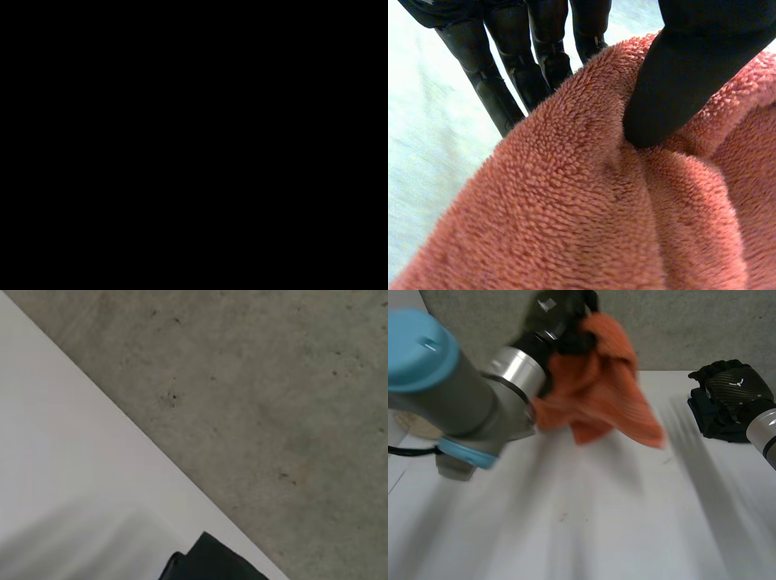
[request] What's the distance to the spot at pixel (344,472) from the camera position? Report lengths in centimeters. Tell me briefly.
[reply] It's about 63.2 cm away.
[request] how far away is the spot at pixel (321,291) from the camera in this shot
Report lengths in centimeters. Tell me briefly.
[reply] I'd estimate 60.0 cm.
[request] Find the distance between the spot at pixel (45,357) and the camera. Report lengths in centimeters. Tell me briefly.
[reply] The spot at pixel (45,357) sits about 62.6 cm away.
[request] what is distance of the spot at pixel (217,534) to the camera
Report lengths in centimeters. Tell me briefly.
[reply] Around 60.0 cm.
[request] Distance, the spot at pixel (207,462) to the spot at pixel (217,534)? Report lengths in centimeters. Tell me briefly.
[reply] Roughly 12.2 cm in a straight line.
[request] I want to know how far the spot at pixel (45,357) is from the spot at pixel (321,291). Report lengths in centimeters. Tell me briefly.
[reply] About 40.8 cm, straight-line.
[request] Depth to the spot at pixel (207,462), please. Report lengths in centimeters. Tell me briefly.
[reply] Approximately 67.8 cm.
